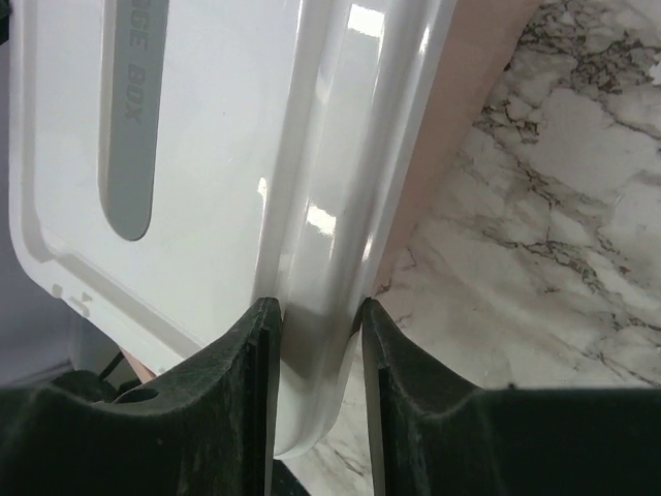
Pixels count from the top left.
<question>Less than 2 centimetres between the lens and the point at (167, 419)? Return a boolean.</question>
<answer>False</answer>
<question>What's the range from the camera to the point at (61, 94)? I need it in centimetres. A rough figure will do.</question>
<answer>Roughly 21 centimetres</answer>
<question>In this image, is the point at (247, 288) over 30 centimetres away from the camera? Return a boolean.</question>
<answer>False</answer>
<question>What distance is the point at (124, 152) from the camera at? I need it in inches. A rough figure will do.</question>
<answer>Roughly 8 inches</answer>
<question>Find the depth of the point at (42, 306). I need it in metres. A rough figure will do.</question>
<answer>Roughly 0.66 metres</answer>
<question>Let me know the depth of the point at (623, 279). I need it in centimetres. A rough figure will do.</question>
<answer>Roughly 22 centimetres</answer>
